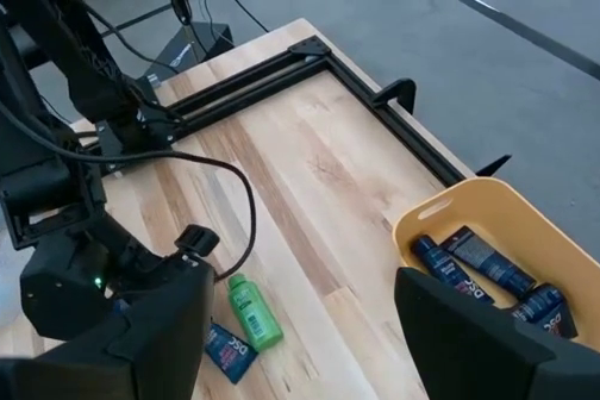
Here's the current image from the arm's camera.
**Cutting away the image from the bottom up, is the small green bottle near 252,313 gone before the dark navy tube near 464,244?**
yes

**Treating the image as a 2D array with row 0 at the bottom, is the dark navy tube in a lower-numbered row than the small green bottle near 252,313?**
no

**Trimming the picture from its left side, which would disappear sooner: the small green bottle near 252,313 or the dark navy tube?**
the small green bottle

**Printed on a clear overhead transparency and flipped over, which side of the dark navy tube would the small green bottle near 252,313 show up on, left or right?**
right

